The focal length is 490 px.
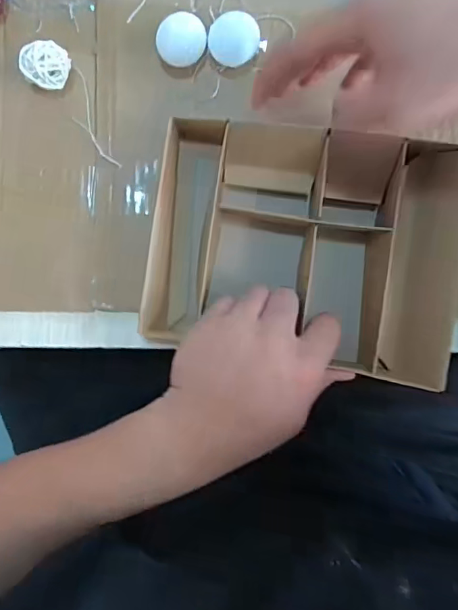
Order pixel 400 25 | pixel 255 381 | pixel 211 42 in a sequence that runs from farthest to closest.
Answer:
pixel 211 42 > pixel 255 381 > pixel 400 25

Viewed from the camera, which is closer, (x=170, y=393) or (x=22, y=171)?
(x=170, y=393)

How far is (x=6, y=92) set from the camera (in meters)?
0.377

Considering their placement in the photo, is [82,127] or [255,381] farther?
[82,127]

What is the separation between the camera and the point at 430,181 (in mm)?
367

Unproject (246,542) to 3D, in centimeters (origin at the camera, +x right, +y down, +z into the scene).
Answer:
(0.5, 14.2, 32.8)

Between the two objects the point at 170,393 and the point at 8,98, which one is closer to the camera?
the point at 170,393

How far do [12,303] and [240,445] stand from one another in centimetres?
22.0

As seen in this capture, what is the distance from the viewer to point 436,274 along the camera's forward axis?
36.7 centimetres

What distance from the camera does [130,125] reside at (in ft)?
1.251

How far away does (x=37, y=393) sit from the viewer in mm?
585

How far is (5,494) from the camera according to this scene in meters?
0.315

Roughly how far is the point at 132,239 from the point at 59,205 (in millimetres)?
69

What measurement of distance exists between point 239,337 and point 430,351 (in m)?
0.136

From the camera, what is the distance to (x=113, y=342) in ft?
1.304

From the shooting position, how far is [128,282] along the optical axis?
0.395 meters

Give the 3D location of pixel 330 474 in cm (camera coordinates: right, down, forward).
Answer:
(7.1, 12.5, 41.6)

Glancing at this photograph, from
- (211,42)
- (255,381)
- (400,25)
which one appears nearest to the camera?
(400,25)

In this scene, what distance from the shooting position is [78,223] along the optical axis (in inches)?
15.30

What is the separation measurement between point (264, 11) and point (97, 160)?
179mm

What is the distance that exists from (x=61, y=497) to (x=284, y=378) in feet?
0.527

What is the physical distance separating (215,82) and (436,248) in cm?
20.6

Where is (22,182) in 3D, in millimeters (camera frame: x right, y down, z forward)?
(-178, -106, 385)
